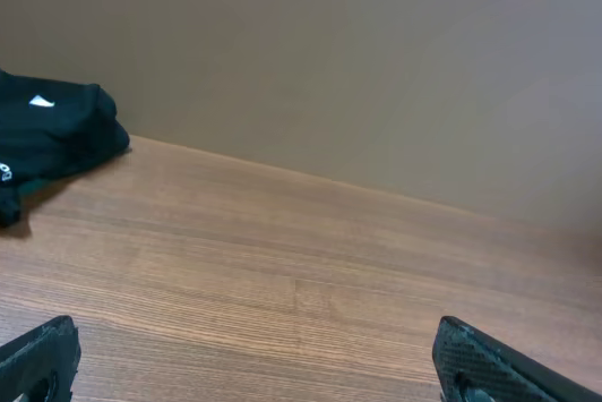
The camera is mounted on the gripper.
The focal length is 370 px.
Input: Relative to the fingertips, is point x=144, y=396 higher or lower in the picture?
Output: lower
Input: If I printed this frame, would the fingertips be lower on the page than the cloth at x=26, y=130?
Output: yes
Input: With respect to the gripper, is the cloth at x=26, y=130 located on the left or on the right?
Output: left
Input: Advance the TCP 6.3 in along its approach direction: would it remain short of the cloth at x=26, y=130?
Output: yes
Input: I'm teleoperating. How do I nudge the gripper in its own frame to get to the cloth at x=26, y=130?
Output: left by 10.7 in, down by 1.4 in, forward by 13.6 in
